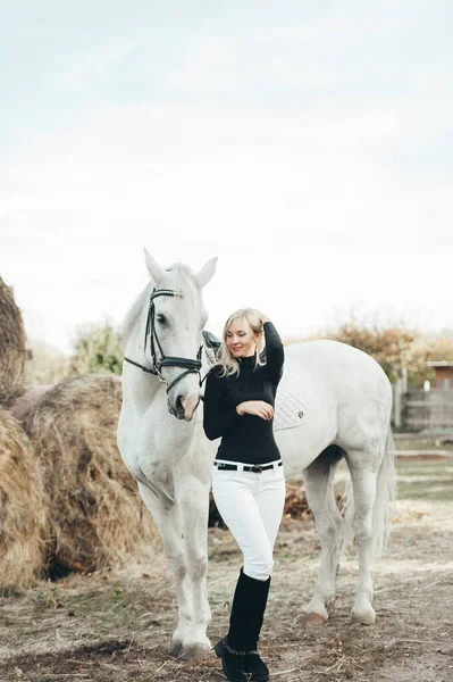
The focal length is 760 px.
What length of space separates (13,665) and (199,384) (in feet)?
6.16

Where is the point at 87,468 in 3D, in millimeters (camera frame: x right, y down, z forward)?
(-1121, 1033, 6141)

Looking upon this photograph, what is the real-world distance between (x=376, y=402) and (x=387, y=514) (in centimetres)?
79

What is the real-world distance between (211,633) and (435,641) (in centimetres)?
128

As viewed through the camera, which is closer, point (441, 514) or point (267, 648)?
point (267, 648)

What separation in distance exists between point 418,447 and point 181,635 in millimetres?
14553

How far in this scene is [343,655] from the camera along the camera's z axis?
4.04 m

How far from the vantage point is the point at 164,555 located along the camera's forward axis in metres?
6.47

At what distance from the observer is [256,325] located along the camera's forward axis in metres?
3.62

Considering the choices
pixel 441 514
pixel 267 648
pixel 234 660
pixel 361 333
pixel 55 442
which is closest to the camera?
pixel 234 660

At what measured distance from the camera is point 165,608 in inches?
203

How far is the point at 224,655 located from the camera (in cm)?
354

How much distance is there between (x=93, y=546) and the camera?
241 inches

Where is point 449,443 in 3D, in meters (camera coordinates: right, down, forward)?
(5.62, 2.60, 19.17)

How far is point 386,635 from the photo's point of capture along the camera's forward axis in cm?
440

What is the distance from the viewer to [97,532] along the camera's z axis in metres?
6.12

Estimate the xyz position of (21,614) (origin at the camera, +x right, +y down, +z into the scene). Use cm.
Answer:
(-139, 184, 512)

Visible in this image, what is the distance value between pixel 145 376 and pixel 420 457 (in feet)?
39.4

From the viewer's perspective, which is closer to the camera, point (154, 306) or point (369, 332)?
point (154, 306)

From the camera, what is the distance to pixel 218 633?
449 cm

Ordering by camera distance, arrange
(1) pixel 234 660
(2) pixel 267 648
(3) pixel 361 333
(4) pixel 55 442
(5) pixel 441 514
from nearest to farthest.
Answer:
(1) pixel 234 660, (2) pixel 267 648, (4) pixel 55 442, (5) pixel 441 514, (3) pixel 361 333

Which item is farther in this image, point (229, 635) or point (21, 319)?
point (21, 319)

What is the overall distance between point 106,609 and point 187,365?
2.47m
